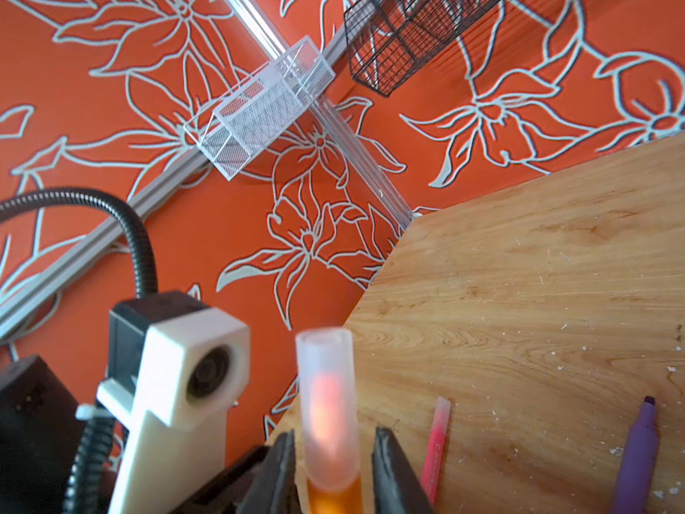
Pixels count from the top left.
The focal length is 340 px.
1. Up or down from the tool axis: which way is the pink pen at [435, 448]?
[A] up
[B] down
B
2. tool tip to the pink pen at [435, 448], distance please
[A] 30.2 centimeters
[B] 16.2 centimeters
A
